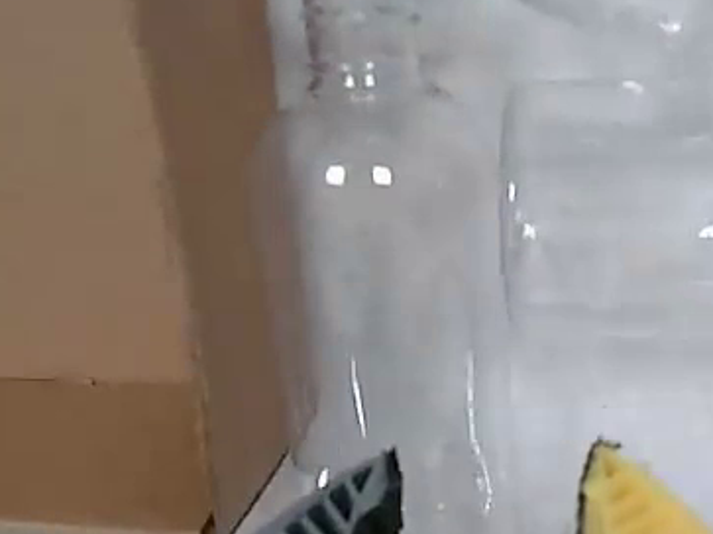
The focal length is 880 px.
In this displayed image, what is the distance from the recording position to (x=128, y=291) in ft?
0.675

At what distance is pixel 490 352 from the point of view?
0.185 m

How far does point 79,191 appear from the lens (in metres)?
0.202

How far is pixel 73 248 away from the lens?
0.207 metres

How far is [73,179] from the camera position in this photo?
201 millimetres

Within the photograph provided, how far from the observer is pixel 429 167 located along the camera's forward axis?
17.8 cm

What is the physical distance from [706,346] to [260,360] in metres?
0.089

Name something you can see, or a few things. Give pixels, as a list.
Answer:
- clear bottle (389, 266)

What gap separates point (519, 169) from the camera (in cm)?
17.3

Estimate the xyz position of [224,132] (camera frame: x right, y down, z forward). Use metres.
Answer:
(-0.022, -0.023, 0.161)

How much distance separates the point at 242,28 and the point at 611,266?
0.270 feet

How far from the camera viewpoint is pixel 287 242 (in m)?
0.191

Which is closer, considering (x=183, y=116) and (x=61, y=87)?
(x=183, y=116)

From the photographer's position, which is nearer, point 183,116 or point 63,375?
point 183,116

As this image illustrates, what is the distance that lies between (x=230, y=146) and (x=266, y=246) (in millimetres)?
25

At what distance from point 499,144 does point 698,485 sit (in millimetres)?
84

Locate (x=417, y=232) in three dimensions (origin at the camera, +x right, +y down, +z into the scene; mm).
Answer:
(12, -7, 183)
